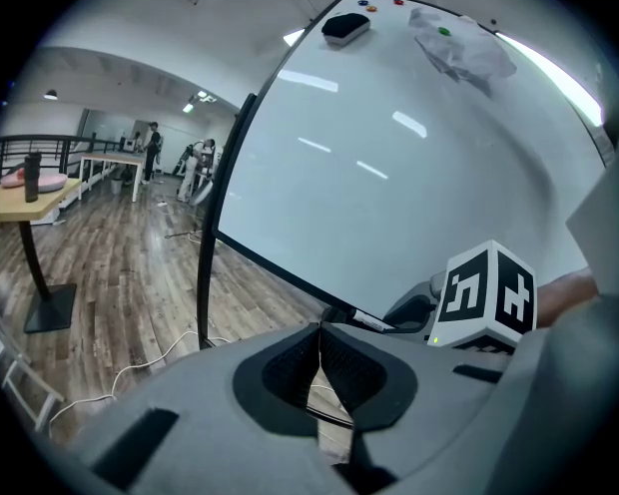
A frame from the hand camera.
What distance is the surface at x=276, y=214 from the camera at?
About 27.4 centimeters from the camera.

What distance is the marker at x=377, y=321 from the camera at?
About 21.2 centimeters from the camera.

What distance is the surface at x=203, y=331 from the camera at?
About 44.7 centimeters from the camera.

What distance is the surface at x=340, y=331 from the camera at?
About 8.6 centimeters from the camera.

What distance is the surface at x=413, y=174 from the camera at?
About 19.5 centimeters from the camera.

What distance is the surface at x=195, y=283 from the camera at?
About 112.0 centimeters from the camera.

